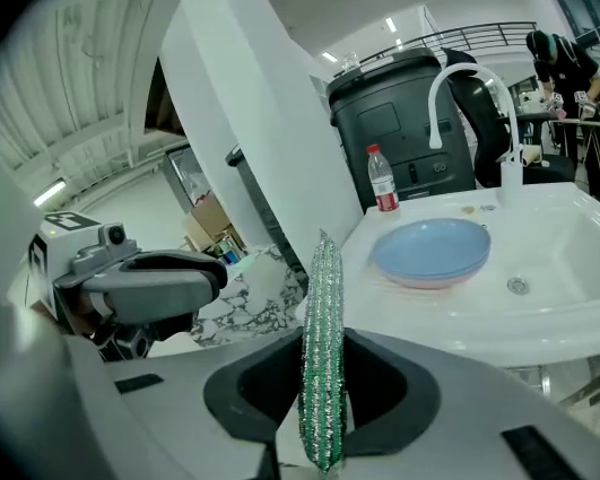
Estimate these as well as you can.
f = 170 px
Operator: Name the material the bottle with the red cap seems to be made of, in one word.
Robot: plastic
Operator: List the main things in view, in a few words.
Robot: sink, faucet, bottle, dish, sparkly green object, robot gripper, person
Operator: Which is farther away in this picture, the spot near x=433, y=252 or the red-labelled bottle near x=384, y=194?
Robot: The red-labelled bottle, I'd say.
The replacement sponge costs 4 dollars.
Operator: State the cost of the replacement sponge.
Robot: The replacement sponge costs 4 dollars.
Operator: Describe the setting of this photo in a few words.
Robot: indoor workspace with a sink
